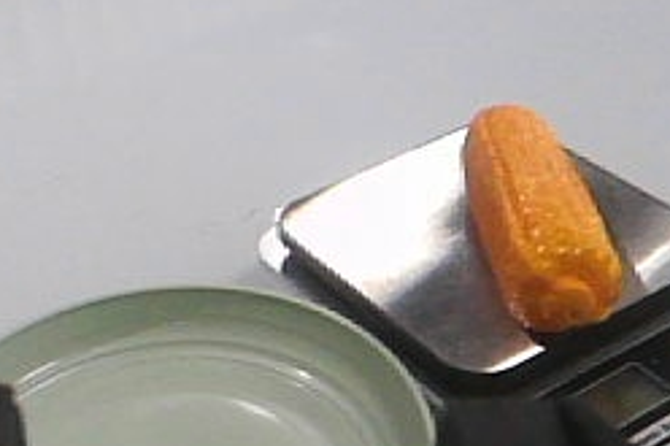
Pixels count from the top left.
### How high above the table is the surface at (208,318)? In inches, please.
Its height is 0.8 inches.

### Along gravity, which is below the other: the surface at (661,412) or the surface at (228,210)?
The surface at (228,210) is lower.

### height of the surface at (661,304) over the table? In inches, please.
It's 1.2 inches up.

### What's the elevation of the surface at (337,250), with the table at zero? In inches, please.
Its height is 1.6 inches.

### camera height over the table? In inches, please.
It's 14.1 inches up.

